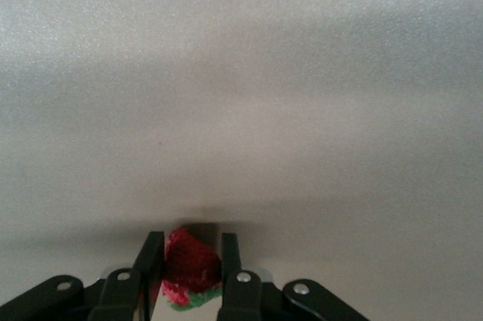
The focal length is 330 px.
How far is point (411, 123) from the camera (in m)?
0.144
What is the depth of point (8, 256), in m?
0.179
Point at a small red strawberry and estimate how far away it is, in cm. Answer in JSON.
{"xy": [191, 280], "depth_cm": 14.1}
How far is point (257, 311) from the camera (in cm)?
9.4
